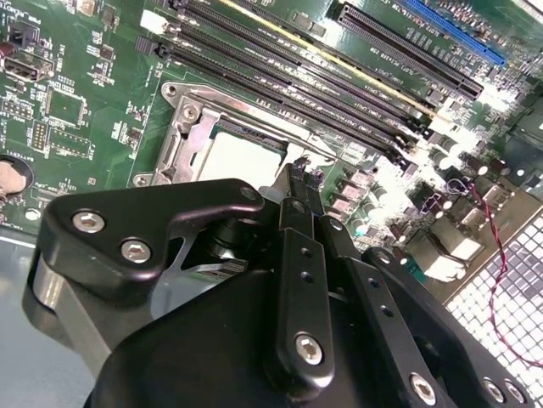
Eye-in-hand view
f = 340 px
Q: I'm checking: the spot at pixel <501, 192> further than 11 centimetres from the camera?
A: Yes.
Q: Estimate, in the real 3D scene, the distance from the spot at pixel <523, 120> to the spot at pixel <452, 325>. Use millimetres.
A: ~164 millimetres.
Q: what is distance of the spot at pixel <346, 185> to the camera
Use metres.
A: ~0.203 metres.
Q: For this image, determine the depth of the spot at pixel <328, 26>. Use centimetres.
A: ~16.0 centimetres.
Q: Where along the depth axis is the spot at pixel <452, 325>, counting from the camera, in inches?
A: ~3.7 inches.
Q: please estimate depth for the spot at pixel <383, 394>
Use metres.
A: ~0.068 metres.
